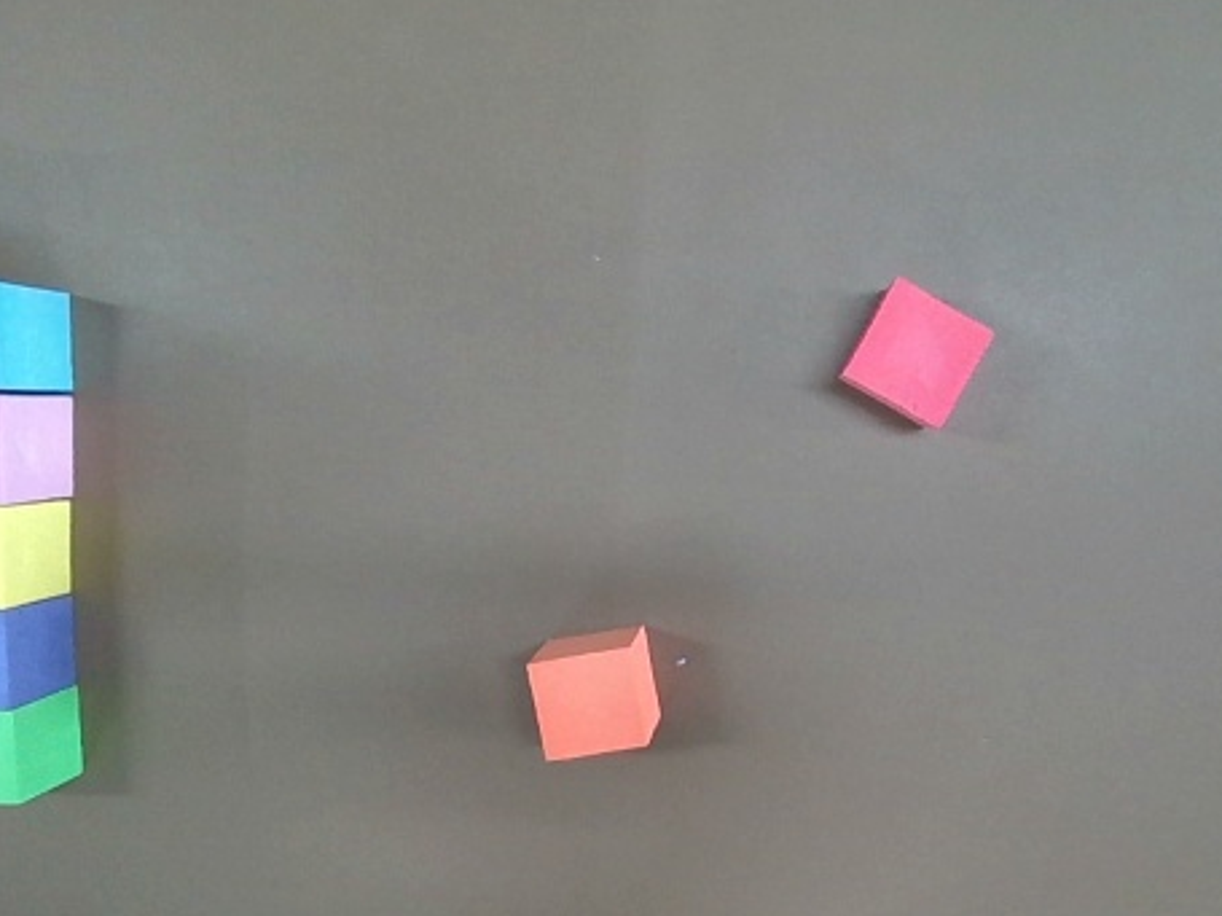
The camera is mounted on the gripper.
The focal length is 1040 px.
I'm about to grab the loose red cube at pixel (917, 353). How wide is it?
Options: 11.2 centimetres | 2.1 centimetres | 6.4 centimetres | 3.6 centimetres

6.4 centimetres

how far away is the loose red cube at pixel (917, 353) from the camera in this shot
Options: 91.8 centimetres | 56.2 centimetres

56.2 centimetres

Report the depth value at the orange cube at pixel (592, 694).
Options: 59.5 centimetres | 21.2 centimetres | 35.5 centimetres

59.5 centimetres

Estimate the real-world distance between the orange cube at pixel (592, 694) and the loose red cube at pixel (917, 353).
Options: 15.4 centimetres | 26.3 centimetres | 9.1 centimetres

26.3 centimetres

